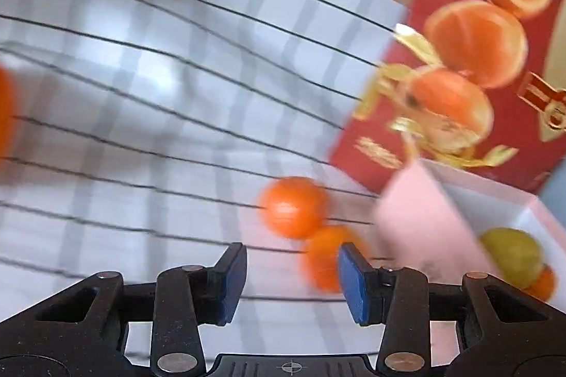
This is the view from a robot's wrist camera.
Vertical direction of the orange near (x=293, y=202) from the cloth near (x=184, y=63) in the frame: down
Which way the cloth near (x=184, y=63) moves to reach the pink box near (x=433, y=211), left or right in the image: right.
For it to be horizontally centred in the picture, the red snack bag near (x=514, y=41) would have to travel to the left.
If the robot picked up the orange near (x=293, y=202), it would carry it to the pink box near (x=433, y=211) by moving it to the right in the frame.
